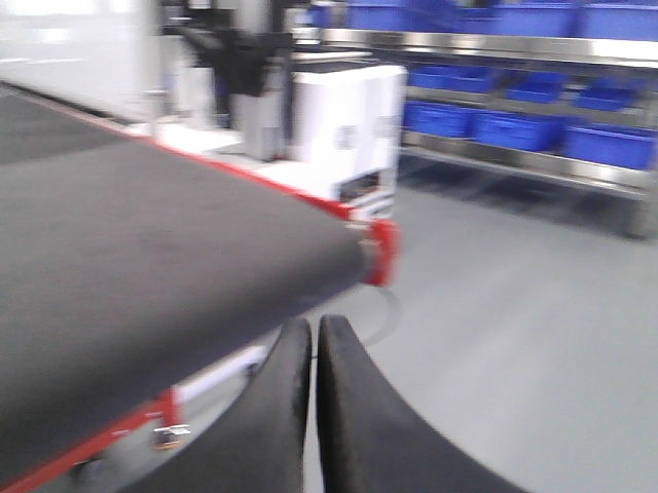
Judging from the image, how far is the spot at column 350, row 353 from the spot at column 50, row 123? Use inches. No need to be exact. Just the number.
48

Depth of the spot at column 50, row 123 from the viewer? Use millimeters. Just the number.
1140

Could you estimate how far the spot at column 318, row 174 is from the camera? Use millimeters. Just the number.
1752

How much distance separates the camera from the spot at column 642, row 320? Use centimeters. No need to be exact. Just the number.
189

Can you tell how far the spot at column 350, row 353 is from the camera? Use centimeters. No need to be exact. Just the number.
10

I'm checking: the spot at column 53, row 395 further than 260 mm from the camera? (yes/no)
yes

